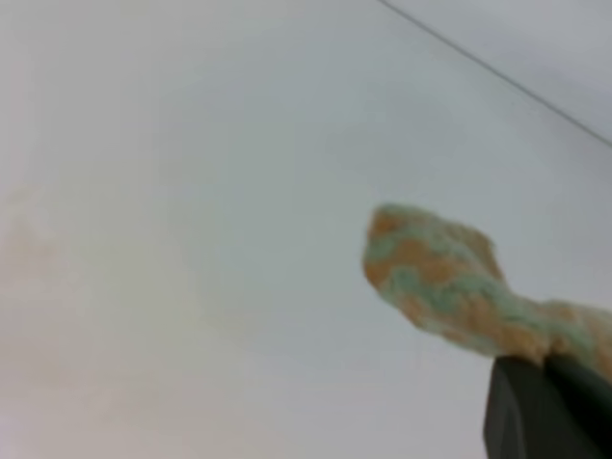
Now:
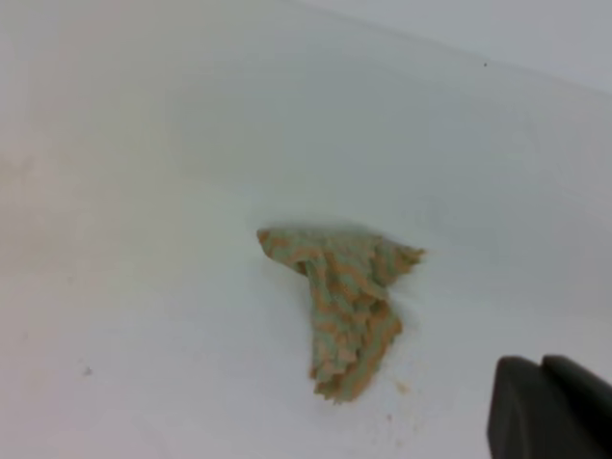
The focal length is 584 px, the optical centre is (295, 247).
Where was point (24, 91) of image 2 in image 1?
[72, 187]
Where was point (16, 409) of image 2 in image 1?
out of view
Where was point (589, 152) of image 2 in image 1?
out of view
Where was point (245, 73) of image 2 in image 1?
[346, 211]
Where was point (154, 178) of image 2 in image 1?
[191, 355]
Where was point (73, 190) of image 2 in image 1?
[94, 349]
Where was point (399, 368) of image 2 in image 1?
out of view
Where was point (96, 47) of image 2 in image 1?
[170, 137]
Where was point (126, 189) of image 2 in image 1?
[154, 363]
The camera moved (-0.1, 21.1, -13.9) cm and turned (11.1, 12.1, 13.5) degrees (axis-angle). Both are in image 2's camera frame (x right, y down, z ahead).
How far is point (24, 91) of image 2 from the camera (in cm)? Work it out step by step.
Same point in image 1: (72, 187)
Lens distortion: small
Corrected for the turn = (72, 187) rotated by (-11.1, -12.1, -13.5) degrees = (-81, 376)
Disparity in y = 376 - 91 = 285 px
Pixels from centre = 376 - 247 = 129 px
Depth = (focal length * move down - pixels from centre * move ahead) / disparity = (584 * 21.1 - 129 * (-13.9)) / 285 = (12322.4 - (-1793.1)) / 285 = 14115.5 / 285 = 49.5 cm
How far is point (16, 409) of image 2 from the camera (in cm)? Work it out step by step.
Same point in image 1: out of view, so can't triangulate
Estimated depth ≈ 37.4 cm
